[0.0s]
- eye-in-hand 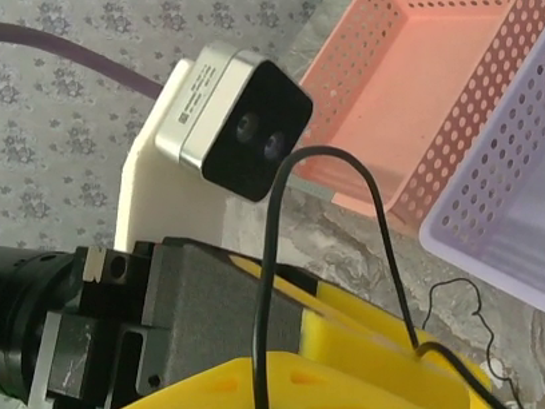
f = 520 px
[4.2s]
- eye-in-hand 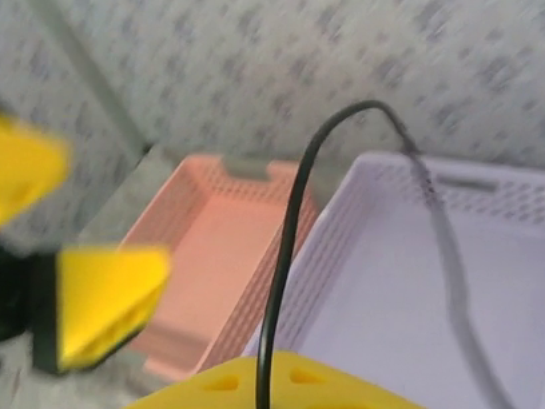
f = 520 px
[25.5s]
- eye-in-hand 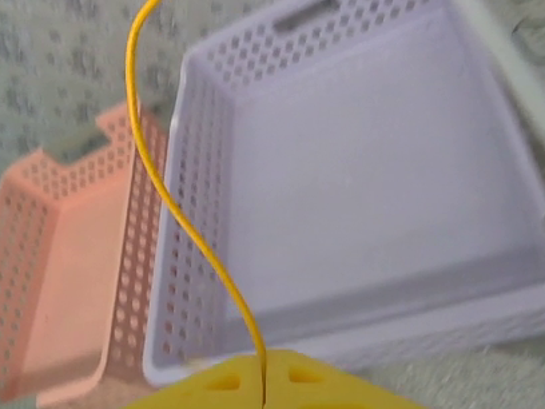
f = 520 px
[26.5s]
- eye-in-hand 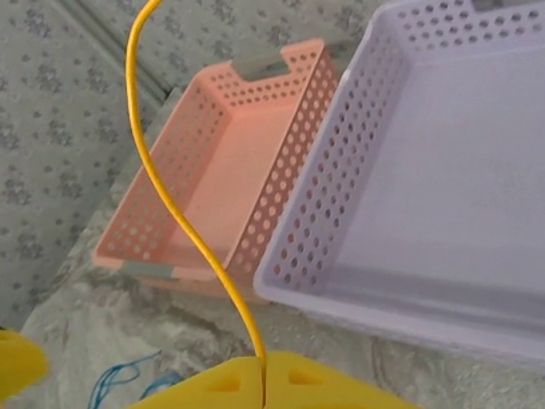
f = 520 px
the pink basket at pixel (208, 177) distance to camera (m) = 0.679
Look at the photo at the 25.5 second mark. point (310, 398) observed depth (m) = 0.075
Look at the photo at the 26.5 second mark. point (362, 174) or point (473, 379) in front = point (473, 379)
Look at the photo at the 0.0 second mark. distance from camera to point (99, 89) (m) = 0.749
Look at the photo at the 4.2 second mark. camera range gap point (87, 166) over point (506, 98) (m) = 0.394
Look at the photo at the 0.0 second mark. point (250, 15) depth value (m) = 0.844
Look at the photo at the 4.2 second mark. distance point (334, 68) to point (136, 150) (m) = 0.512
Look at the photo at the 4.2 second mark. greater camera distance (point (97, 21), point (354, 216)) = point (97, 21)
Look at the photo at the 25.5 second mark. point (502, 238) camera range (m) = 0.345
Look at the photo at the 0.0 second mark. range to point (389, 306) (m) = 0.487
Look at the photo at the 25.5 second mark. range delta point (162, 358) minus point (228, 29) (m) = -0.159
